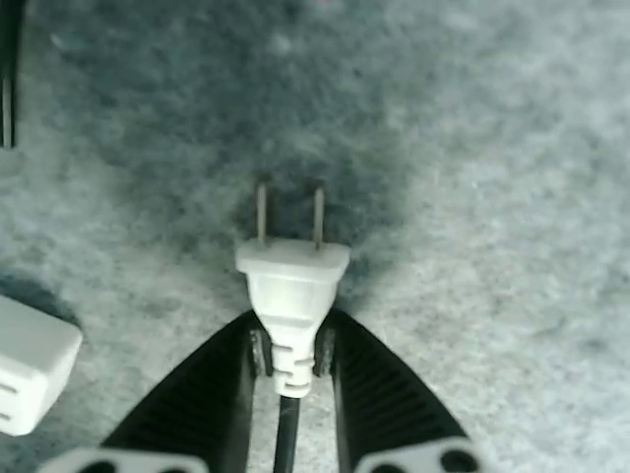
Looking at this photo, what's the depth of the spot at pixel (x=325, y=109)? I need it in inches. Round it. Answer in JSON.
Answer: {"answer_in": 3}
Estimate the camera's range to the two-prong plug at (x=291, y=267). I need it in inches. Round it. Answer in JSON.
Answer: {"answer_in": 4}
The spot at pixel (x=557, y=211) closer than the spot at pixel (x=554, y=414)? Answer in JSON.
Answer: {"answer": true}
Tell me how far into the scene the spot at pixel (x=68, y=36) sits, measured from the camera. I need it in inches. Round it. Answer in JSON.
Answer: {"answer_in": 3}
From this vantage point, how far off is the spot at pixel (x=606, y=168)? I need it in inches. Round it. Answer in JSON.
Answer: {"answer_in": 3}
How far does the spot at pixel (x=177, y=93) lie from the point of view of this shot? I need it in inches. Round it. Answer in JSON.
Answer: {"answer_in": 3}
